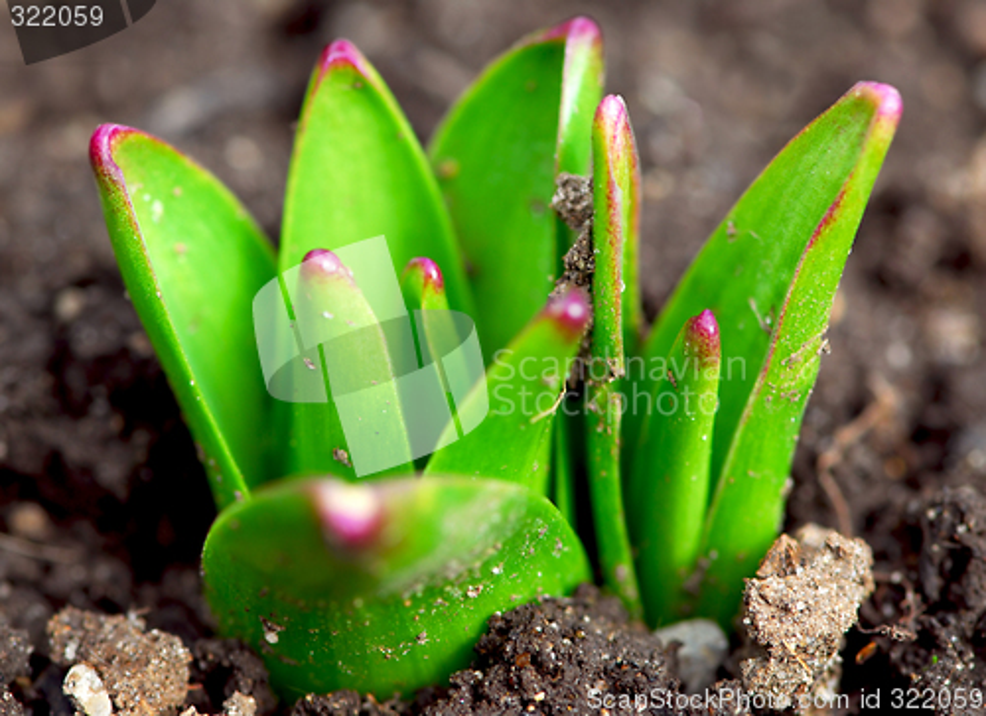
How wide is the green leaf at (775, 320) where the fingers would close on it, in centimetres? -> My estimate is 1.7 cm.
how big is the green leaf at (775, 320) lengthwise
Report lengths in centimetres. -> It comes to about 6.1 cm.
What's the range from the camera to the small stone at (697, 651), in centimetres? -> 15.6 cm or so.
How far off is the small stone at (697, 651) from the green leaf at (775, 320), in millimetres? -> About 42 mm.
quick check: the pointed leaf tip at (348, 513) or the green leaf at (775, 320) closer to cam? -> The pointed leaf tip is nearer the lens.
